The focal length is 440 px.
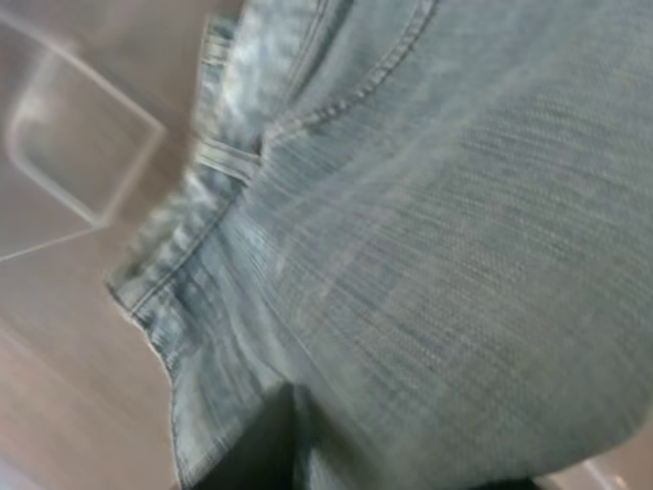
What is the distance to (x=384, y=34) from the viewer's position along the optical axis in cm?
22.1

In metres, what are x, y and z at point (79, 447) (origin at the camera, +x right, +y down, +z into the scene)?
(-0.159, 0.131, 0.292)

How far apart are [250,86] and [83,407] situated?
225 millimetres

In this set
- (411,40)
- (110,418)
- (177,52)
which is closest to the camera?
(411,40)

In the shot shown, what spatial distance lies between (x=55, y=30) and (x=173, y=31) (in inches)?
2.83

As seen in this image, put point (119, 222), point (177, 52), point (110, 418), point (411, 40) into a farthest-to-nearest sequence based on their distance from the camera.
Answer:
point (110, 418) > point (119, 222) > point (177, 52) > point (411, 40)

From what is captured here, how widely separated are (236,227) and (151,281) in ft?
0.200

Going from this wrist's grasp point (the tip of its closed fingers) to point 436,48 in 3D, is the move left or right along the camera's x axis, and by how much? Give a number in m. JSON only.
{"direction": "right", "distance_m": 0.050}

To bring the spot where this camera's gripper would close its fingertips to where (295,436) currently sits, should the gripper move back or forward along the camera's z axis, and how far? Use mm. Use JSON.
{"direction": "back", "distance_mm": 24}

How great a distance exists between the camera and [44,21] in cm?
25.6

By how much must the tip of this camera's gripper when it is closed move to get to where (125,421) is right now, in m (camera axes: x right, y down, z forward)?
(-0.131, 0.076, 0.188)

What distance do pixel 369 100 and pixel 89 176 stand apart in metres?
0.168

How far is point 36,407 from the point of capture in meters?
0.293

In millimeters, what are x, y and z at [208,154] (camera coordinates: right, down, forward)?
(-64, -50, 245)

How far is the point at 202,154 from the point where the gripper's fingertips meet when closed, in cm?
18.8

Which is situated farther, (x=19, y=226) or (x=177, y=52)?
(x=19, y=226)

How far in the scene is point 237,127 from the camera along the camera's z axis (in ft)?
0.785

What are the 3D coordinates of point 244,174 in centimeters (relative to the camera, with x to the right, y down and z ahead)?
(-4.4, -3.8, 24.3)

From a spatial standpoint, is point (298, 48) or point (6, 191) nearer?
point (298, 48)

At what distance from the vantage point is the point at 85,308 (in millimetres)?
276

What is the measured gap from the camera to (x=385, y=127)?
0.733 ft

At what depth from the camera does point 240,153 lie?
0.241 metres

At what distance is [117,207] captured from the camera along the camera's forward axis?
0.263 m

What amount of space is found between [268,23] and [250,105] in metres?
0.042

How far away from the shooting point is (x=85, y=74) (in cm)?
25.5

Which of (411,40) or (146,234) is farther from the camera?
(146,234)

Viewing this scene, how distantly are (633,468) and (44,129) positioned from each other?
38.7cm
